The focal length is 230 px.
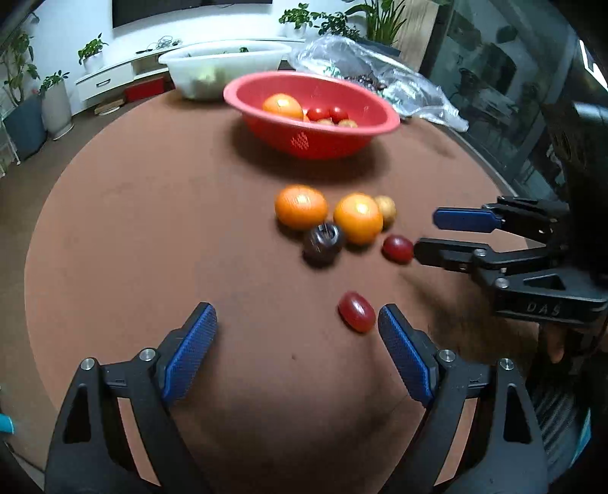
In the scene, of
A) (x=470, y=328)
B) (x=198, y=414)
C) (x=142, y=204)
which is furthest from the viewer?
(x=142, y=204)

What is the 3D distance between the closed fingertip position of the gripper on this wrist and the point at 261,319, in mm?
25

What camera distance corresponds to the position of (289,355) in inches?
4.96

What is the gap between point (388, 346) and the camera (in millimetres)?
101

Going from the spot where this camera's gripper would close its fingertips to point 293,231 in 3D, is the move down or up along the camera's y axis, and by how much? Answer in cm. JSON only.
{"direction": "up", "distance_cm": 4.4}

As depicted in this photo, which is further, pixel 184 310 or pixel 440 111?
pixel 440 111

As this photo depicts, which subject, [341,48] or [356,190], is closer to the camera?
[356,190]

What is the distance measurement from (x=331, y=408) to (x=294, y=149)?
21.0cm

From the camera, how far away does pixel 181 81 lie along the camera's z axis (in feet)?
0.89

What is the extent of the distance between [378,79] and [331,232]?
0.43 m

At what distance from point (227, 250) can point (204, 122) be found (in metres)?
0.21

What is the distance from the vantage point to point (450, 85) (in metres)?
1.82

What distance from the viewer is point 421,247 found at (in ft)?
0.46

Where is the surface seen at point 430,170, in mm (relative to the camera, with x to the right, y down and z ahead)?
(185, -101, 274)

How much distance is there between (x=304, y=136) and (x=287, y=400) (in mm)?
197

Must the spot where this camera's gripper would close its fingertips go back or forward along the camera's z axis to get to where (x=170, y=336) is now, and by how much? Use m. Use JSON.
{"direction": "back", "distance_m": 0.049}

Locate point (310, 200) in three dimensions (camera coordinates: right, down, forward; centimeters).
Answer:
(0.9, -3.0, 15.7)

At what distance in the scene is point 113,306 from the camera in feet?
0.40

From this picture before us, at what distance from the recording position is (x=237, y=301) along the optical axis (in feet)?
0.46

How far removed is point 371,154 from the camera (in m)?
0.27

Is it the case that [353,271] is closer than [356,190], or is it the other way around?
[353,271]

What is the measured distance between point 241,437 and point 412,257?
0.594 feet

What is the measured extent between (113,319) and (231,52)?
1.703 ft

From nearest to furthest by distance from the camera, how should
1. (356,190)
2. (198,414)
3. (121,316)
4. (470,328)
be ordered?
(198,414), (121,316), (470,328), (356,190)

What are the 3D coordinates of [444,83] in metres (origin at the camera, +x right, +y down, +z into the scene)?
(1.759, -1.911, 1.872)

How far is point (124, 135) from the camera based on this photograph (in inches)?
9.41

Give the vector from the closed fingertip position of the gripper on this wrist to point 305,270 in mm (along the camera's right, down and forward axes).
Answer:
(6, -17, 30)
